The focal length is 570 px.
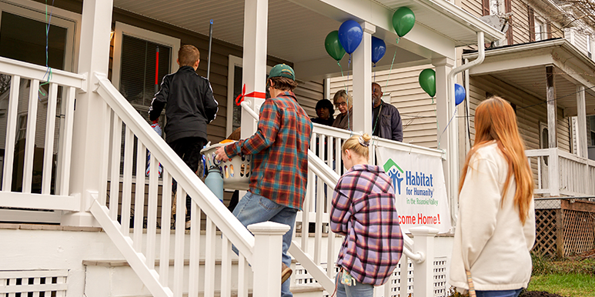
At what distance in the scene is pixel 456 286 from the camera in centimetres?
236

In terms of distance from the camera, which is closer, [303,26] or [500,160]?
[500,160]

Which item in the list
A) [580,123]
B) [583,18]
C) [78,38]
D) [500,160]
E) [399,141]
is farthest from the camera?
[580,123]

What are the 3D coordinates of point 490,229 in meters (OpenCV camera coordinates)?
(0.80, 0.33, 2.33)

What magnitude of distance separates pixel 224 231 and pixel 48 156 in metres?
1.62

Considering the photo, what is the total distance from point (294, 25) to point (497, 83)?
7808mm

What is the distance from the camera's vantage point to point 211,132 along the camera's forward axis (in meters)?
8.30

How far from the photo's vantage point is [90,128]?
4109 mm

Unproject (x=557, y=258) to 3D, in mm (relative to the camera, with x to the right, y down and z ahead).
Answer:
(5005, 2110, 10880)

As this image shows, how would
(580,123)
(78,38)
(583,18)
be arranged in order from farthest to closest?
(580,123) → (583,18) → (78,38)

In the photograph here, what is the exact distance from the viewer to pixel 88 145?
4081 millimetres

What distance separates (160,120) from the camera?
7.70 meters

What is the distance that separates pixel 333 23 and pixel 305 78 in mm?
2050

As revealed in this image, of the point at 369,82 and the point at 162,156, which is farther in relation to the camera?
the point at 369,82

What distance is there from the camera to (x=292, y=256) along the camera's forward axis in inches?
191

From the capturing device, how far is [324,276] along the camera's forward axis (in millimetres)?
4578

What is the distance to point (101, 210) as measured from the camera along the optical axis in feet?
12.9

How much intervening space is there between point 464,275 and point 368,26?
506 centimetres

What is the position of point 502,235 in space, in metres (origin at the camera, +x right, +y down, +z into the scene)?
(0.86, 0.37, 2.37)

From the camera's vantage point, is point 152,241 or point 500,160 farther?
point 152,241

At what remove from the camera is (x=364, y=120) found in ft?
22.3

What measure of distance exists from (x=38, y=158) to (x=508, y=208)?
5.40m

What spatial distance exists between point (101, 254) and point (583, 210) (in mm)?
11010
